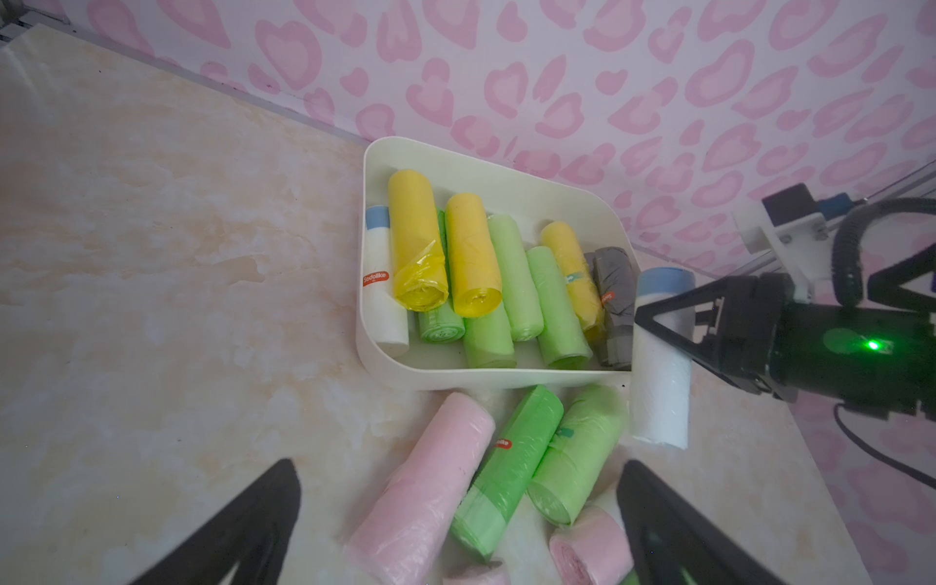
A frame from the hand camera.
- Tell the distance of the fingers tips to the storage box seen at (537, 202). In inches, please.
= 16.6
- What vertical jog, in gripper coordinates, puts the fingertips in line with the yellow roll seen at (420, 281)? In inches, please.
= down by 1.2
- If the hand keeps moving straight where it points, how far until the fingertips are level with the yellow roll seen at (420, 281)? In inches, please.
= 7.5
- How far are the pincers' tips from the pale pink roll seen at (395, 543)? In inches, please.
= 6.6
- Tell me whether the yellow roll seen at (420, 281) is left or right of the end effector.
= left
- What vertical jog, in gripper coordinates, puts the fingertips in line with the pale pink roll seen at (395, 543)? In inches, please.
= down by 5.9
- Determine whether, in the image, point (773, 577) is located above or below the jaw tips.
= below
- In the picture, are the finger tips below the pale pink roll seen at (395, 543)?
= no
